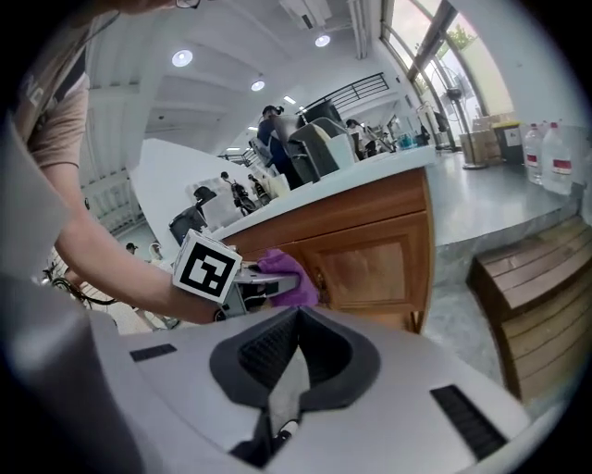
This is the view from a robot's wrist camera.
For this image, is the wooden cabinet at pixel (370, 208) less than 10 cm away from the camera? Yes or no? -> no
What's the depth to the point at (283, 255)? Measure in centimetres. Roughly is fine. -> Roughly 26 cm.
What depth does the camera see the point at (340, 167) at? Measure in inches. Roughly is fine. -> Maybe 19 in.
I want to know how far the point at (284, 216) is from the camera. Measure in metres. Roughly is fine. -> It's about 0.31 m away.
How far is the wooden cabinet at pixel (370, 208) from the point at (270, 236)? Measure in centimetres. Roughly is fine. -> Best guess: 24 cm.
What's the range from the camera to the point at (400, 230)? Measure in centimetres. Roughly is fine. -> It's 22 cm away.
